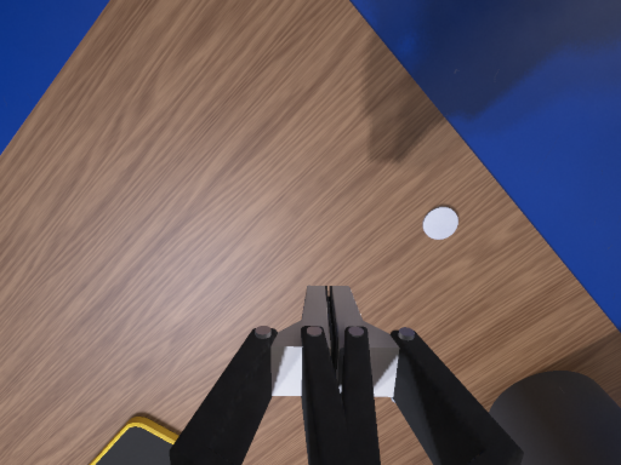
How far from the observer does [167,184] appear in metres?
0.207

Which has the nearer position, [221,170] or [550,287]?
[221,170]

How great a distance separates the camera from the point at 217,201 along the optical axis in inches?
8.29

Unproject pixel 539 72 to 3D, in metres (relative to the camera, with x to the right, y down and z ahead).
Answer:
(0.112, -0.079, 0.186)

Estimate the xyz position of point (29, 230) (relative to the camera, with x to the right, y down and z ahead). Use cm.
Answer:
(-16.1, -0.1, 21.8)

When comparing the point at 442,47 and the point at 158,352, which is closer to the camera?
the point at 442,47

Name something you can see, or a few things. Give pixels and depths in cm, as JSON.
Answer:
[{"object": "coin", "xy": [440, 223], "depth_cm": 21.3}]

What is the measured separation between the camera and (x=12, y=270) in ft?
0.747

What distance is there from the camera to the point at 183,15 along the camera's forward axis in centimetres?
17.6

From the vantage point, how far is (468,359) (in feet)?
0.825

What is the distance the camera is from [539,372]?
255mm

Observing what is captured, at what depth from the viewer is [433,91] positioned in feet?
0.622

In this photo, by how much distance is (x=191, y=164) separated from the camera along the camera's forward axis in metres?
0.203

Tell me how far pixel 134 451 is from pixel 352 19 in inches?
12.27

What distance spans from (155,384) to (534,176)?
0.271 meters

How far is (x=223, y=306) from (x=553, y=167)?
0.672 ft

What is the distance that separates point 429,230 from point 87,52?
0.197 metres

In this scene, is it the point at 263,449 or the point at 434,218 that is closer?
the point at 434,218
